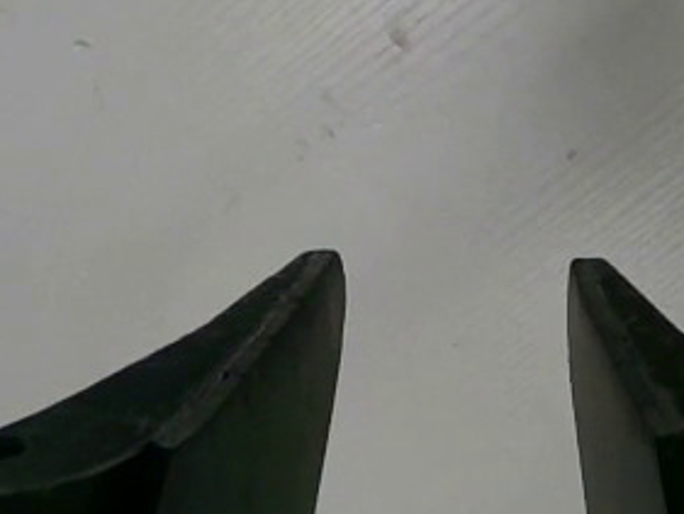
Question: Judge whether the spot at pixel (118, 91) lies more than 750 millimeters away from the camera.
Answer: No.

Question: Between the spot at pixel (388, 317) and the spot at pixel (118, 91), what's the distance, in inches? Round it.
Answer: Roughly 4 inches.

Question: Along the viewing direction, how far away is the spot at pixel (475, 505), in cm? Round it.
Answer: Roughly 34 centimeters.

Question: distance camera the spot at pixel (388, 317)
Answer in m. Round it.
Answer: Roughly 0.32 meters.

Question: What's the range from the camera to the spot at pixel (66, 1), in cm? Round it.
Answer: Roughly 31 centimeters.

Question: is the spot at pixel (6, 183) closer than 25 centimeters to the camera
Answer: No.

